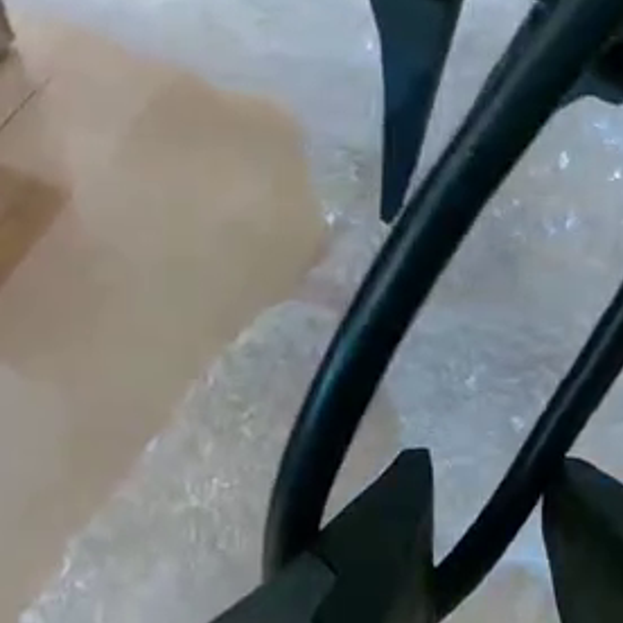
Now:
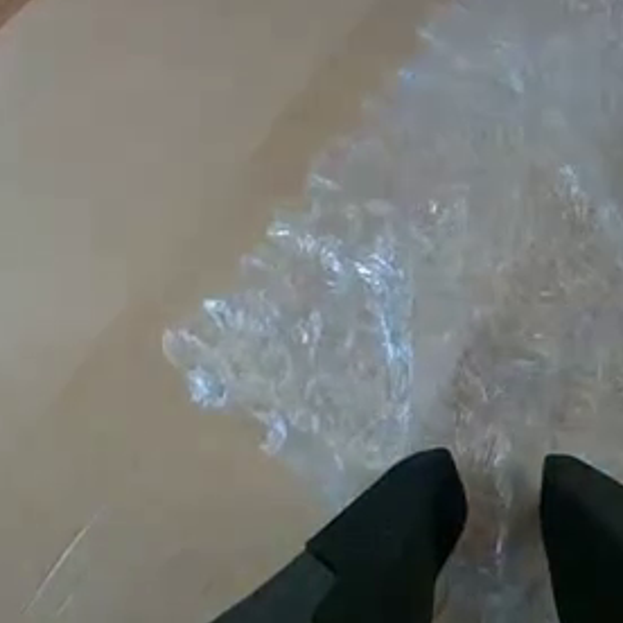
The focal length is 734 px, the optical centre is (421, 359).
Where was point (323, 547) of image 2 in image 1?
on the gripper
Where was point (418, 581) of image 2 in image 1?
on the gripper
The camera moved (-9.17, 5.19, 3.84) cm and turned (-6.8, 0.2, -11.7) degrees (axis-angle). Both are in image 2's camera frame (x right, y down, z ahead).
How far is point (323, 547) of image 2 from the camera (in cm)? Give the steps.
In image 1: it moves with the camera, so can't triangulate
Estimated depth ≈ 7.4 cm
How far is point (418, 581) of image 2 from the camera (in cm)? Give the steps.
In image 1: it moves with the camera, so can't triangulate
Estimated depth ≈ 8.1 cm
